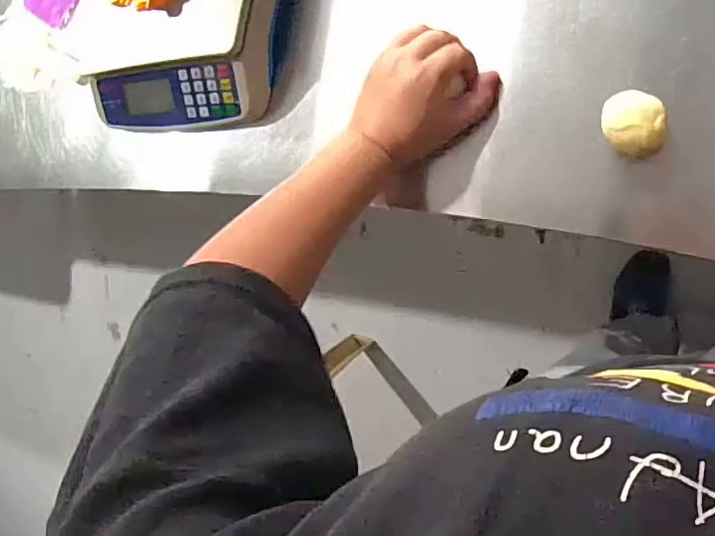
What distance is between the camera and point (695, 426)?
0.560 ft

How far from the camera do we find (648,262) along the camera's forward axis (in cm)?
121.9

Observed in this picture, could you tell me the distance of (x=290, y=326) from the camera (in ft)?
1.152

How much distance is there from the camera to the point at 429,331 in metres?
1.335

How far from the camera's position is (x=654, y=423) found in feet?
0.562

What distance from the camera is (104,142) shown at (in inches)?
25.67

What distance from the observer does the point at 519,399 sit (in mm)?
193

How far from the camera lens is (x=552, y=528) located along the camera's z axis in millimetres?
150

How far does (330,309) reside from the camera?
57.87 inches
